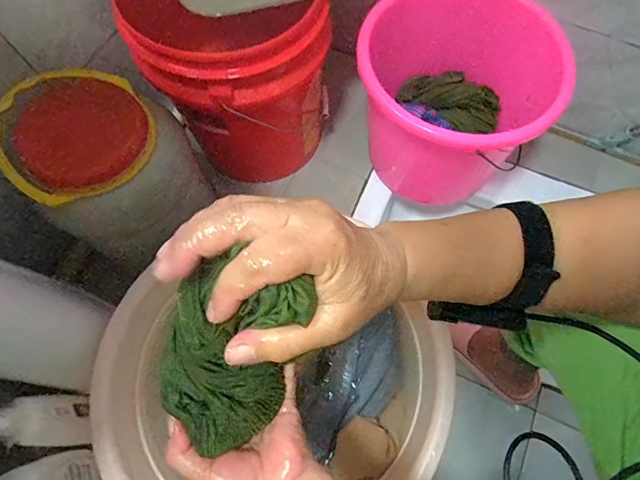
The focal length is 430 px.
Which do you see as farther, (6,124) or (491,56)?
(491,56)

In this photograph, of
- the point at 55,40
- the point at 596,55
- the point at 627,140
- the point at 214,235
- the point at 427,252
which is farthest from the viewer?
the point at 627,140

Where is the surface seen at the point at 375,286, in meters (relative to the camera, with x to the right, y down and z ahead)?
(0.034, 0.027, 0.251)

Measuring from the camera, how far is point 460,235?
0.929 feet

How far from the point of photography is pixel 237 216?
232 mm

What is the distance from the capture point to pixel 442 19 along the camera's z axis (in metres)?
0.752

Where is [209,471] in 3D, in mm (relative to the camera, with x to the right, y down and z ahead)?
(-82, 175, 343)

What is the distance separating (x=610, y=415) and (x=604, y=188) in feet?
2.556

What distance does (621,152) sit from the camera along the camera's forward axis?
0.881m

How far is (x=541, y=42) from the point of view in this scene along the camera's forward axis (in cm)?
68.6

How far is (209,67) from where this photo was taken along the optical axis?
597mm

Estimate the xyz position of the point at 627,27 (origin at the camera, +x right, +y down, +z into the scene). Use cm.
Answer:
(51.9, -35.8, 67.1)

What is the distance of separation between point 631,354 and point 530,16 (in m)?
0.580

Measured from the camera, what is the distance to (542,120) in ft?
1.986

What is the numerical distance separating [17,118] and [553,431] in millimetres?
908

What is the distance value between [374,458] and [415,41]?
72.9 cm

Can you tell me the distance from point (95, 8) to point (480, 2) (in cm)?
61.3

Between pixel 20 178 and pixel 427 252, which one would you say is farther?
pixel 20 178

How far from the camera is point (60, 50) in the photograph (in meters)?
0.658

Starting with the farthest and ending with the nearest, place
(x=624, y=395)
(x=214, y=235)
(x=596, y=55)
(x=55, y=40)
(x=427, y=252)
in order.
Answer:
(x=596, y=55)
(x=55, y=40)
(x=624, y=395)
(x=427, y=252)
(x=214, y=235)

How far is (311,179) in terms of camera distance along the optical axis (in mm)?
921

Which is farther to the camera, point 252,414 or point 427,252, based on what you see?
point 252,414

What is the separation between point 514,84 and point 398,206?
0.361m
